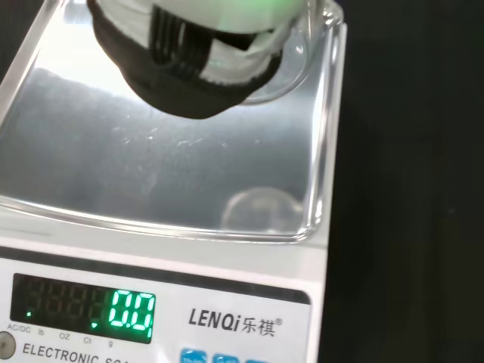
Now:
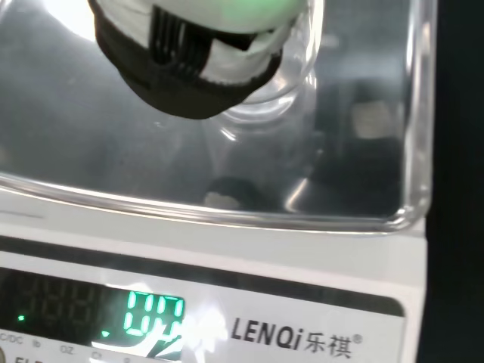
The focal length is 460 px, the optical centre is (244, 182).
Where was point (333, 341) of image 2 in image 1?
[262, 324]
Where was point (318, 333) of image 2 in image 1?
[251, 318]
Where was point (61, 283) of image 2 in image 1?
[62, 286]
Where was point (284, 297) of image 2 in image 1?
[227, 292]
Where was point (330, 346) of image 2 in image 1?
[260, 328]
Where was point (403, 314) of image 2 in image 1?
[310, 303]
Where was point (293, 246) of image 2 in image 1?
[234, 255]
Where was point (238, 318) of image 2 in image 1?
[194, 309]
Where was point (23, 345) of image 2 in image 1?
[30, 333]
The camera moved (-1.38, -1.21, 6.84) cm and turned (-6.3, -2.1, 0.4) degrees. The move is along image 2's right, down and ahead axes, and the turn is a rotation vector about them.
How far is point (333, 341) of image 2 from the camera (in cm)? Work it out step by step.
In image 1: (262, 324)
Lens distortion: small
Without the rotation = (262, 324) rotated by (6.3, 2.1, -0.4) degrees = (279, 270)
Parallax in y = 270 - 341 = -71 px
Pixels from centre = 270 - 182 = 88 px
Depth = (focal length × move down - pixels from centre × move ahead) / parallax = (460 × (-1.21) - 88 × 6.84) / (-71) = (-556.6 - 601.92) / (-71) = -1158.52 / (-71) = 16.3 cm
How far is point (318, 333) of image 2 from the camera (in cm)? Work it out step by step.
In image 1: (251, 318)
Lens distortion: small
Without the rotation = (251, 318) rotated by (6.3, 2.1, -0.4) degrees = (268, 265)
Parallax in y = 265 - 333 = -68 px
Pixels from centre = 265 - 182 = 83 px
Depth = (focal length × move down - pixels from centre × move ahead) / parallax = (460 × (-1.21) - 83 × 6.84) / (-68) = (-556.6 - 567.72) / (-68) = -1124.32 / (-68) = 16.5 cm
